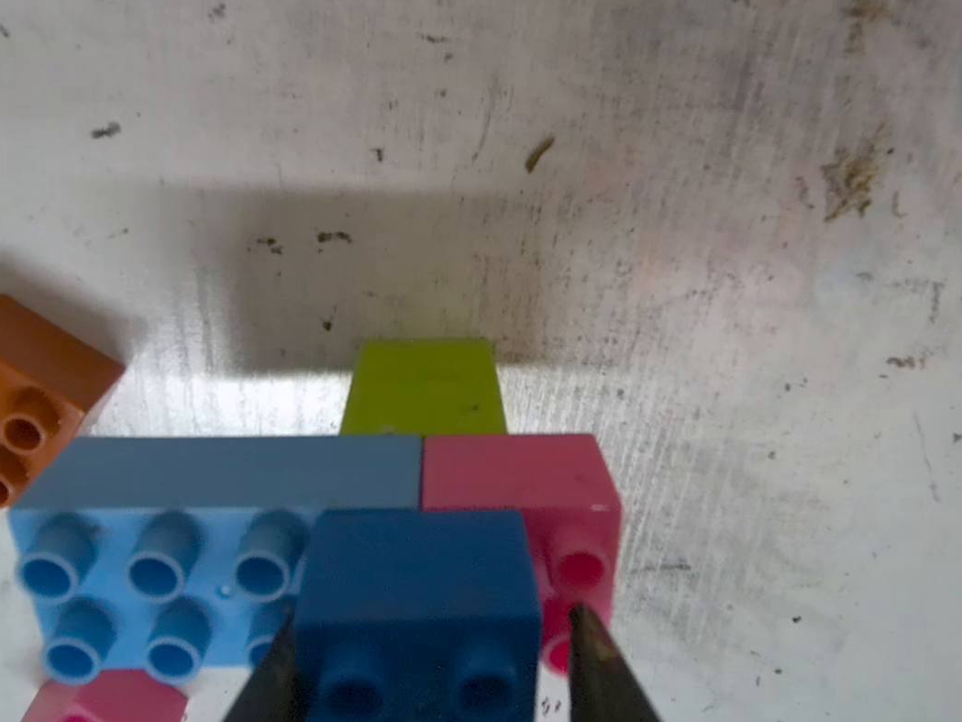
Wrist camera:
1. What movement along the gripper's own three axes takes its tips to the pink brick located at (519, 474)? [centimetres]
Right: 1.1 centimeters, up: 2.0 centimeters, forward: 1.4 centimeters
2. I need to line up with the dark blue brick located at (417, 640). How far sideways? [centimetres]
Left: 0.4 centimeters
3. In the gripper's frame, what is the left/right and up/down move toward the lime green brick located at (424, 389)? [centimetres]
Left: 0.5 centimeters, up: 1.4 centimeters
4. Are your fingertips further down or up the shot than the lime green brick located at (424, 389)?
Down
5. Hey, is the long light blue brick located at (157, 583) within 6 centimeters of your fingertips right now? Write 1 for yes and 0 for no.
1
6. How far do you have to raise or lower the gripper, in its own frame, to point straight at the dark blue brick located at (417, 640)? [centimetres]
Up: 1.8 centimeters
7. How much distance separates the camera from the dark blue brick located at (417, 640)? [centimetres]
7.7 centimeters
